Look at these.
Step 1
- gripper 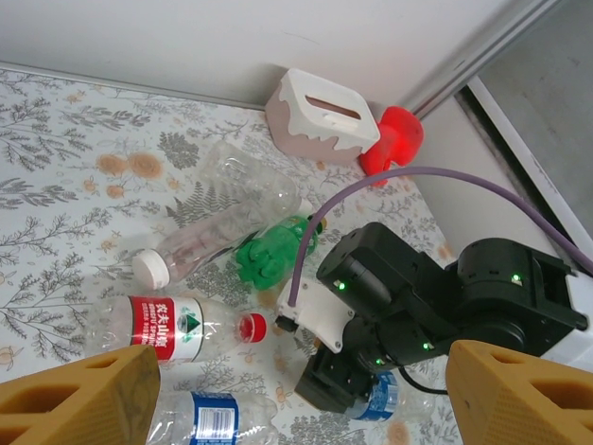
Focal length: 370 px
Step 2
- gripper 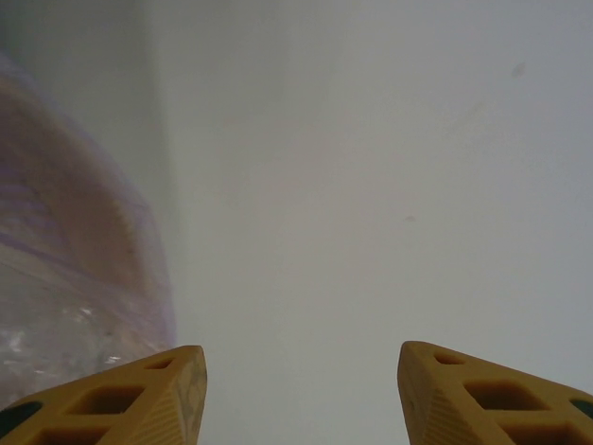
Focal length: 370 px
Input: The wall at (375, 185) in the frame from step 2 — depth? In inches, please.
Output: 12 inches
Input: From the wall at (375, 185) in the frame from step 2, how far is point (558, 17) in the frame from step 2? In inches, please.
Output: 6 inches
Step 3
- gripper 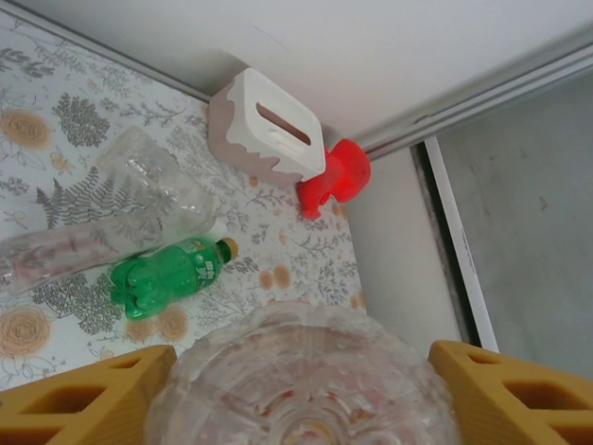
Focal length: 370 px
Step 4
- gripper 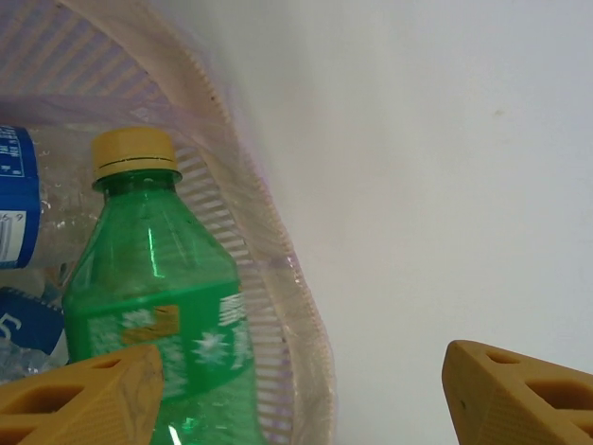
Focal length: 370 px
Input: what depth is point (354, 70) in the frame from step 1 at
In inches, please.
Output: 30 inches
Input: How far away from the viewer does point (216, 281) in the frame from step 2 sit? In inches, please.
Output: 16 inches
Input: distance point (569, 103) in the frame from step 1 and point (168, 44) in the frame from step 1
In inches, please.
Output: 30 inches
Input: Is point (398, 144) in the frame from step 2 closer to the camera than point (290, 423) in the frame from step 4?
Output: no
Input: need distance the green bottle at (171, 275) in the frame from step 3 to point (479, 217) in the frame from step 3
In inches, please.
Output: 26 inches
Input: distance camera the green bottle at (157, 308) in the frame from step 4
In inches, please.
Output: 5 inches
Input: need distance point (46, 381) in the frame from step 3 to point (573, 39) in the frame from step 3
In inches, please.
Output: 35 inches
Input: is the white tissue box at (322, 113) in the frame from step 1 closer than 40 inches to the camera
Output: yes
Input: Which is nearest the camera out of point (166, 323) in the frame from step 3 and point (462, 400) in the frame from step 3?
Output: point (462, 400) in the frame from step 3
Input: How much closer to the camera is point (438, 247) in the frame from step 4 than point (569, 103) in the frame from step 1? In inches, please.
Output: 14 inches
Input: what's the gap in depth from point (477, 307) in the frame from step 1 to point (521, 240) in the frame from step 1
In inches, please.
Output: 23 inches
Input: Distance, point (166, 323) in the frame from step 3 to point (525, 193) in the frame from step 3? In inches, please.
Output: 27 inches
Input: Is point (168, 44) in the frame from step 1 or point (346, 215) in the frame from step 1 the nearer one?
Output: point (168, 44) in the frame from step 1
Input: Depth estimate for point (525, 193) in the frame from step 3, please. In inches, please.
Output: 29 inches
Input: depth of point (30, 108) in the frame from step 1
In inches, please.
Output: 17 inches
